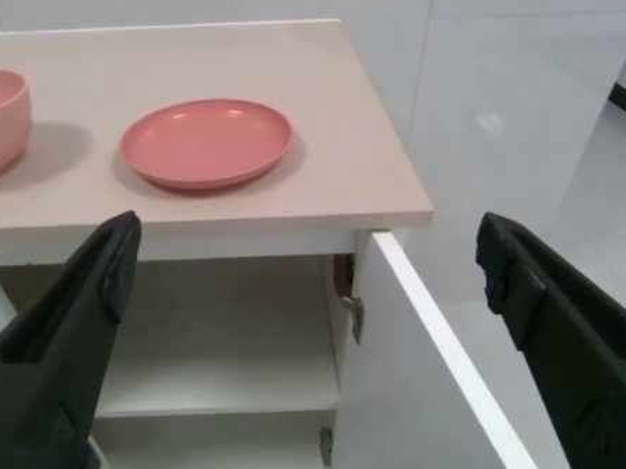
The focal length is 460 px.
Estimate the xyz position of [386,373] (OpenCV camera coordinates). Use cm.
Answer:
(6.5, 12.7, 41.7)

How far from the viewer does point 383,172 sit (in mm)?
432

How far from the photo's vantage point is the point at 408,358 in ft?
1.19

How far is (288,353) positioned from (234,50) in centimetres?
46.9

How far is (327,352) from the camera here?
0.70m

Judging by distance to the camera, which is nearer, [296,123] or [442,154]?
[296,123]

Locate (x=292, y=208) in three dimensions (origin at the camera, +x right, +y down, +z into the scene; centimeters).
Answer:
(-1.8, -2.1, 38.8)

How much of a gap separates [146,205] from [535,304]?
348 mm

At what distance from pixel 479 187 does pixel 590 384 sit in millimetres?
1105

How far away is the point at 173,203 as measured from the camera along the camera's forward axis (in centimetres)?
39.1

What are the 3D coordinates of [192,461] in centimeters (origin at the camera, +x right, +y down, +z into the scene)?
(-22.4, 42.0, 81.8)

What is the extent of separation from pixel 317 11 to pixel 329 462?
79.0 centimetres

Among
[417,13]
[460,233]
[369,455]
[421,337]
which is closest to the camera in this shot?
[421,337]

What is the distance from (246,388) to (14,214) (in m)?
0.40

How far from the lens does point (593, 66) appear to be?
3.084 ft

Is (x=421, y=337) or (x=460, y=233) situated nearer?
(x=421, y=337)

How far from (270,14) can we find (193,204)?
0.57m

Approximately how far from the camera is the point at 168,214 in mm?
378

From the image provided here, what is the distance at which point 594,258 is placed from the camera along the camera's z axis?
141.3 cm

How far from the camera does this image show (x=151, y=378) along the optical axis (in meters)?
0.65

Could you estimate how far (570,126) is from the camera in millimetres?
1028

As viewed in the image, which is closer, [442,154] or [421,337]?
[421,337]

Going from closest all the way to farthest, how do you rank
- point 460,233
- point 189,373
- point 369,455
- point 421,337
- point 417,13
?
1. point 421,337
2. point 369,455
3. point 189,373
4. point 417,13
5. point 460,233
